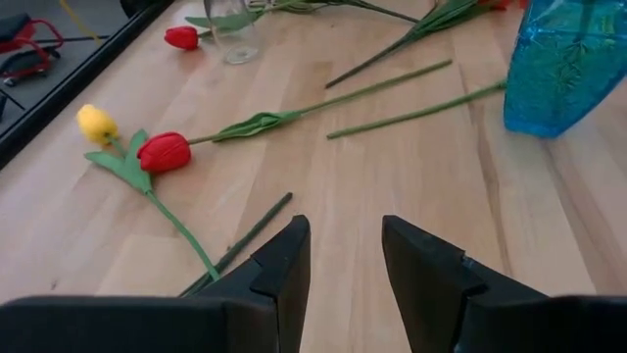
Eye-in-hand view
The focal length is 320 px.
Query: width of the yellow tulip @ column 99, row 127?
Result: 4.0 cm
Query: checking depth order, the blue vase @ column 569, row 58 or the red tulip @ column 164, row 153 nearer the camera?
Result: the blue vase
